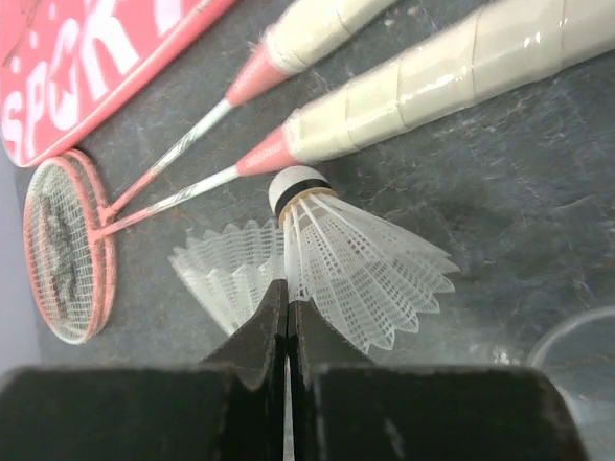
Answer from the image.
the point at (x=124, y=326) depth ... 14.7 in.
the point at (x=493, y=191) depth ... 5.7 in.
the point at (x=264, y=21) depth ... 8.4 in.
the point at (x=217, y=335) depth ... 10.6 in.
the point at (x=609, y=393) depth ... 5.0 in.
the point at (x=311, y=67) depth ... 7.6 in.
